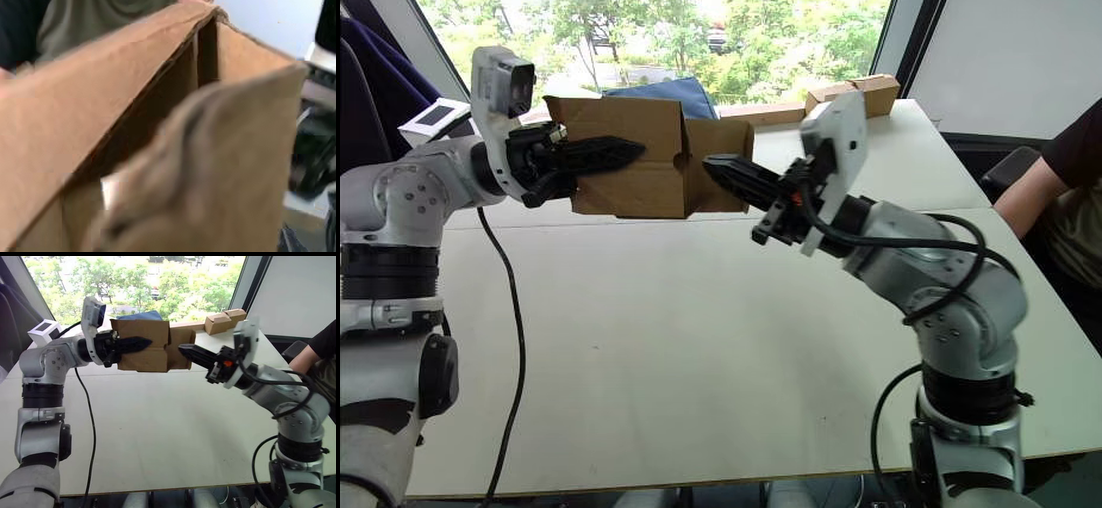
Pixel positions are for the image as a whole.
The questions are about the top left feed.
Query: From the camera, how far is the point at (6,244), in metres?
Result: Depth: 0.054 metres.
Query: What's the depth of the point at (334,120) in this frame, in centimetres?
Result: Roughly 21.1 centimetres.
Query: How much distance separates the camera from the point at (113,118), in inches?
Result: Maybe 2.3 inches.
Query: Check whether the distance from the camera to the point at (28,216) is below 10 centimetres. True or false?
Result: true
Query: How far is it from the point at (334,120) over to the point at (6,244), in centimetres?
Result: Just about 18.4 centimetres.
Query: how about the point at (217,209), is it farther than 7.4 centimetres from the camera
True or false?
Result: false
